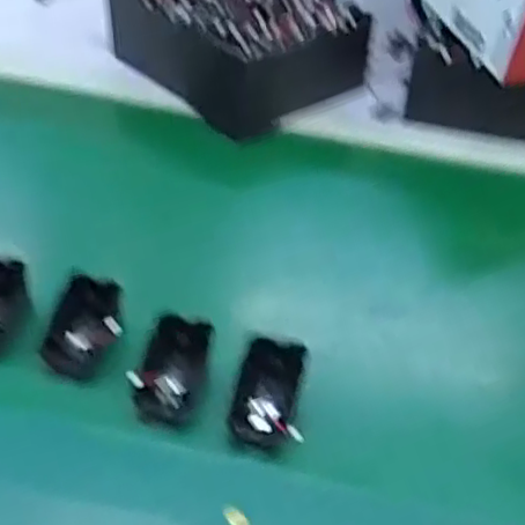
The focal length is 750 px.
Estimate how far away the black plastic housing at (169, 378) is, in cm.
50.6
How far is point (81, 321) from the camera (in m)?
0.51
